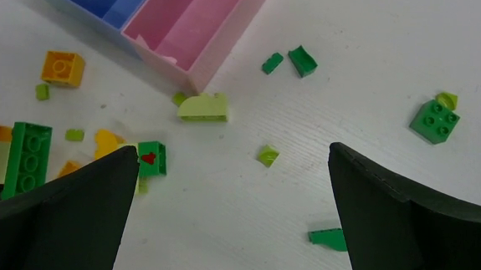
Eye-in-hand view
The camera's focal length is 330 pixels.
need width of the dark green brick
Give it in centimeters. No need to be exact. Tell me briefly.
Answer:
Just about 3 cm.
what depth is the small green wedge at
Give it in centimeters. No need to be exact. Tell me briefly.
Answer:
30 cm.
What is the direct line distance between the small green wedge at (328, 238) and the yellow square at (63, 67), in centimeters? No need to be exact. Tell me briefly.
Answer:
Around 32 cm.
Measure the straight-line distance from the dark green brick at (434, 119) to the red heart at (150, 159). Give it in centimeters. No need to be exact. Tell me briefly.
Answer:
28 cm
